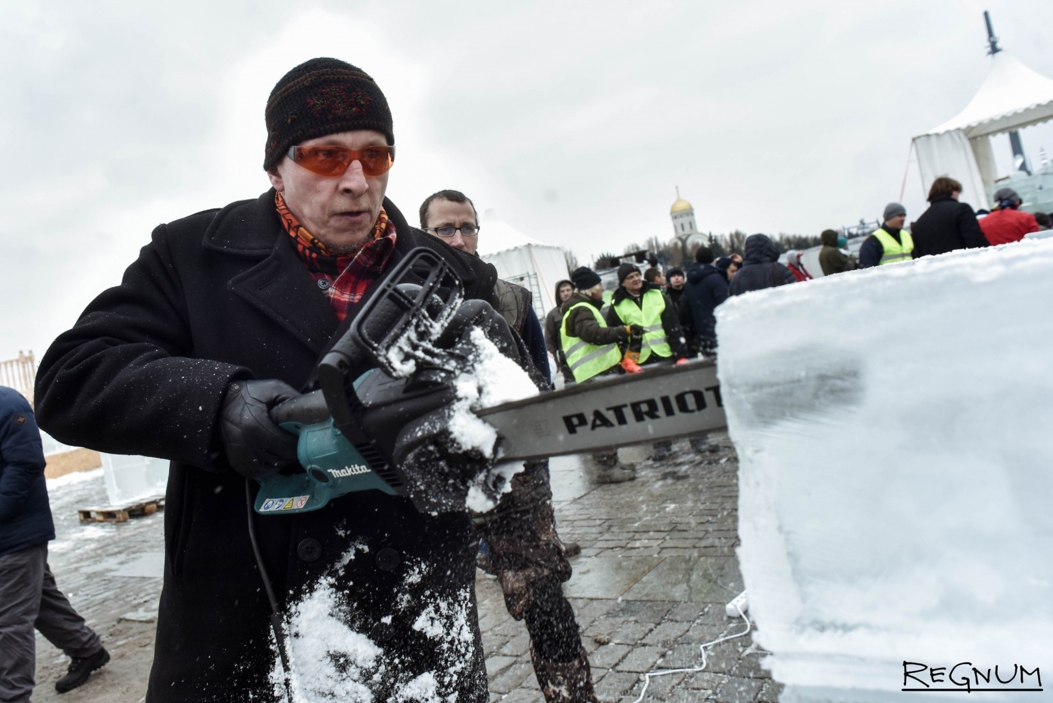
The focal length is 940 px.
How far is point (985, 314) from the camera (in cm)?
79.1
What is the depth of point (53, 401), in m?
1.286
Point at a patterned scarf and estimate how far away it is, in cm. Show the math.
Location: (340, 265)
Edges: (278, 216), (378, 276)
Size in pixels = sqrt((378 - 278)^2 + (276 - 216)^2) = 117 px
Real size: about 18.5 cm
Depth = focal length * real size / size in pixels = 940 * 18.5 / 117 = 148.6 cm
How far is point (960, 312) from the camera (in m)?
0.793
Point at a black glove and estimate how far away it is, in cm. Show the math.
Location: (256, 428)
Edges: (251, 381), (260, 478)
Size in pixels = sqrt((260 - 251)^2 + (478 - 381)^2) = 97 px
Real size: about 12.8 cm
Depth = focal length * real size / size in pixels = 940 * 12.8 / 97 = 124.0 cm
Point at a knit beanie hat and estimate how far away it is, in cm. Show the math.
Location: (322, 105)
Edges: (265, 120), (379, 91)
Size in pixels = sqrt((379 - 265)^2 + (120 - 91)^2) = 118 px
Real size: about 18.0 cm
Depth = focal length * real size / size in pixels = 940 * 18.0 / 118 = 143.4 cm
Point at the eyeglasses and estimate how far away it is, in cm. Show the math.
Location: (343, 159)
Edges: (289, 157), (394, 160)
Size in pixels = sqrt((394 - 289)^2 + (160 - 157)^2) = 105 px
Real size: about 16.0 cm
Depth = focal length * real size / size in pixels = 940 * 16.0 / 105 = 143.2 cm
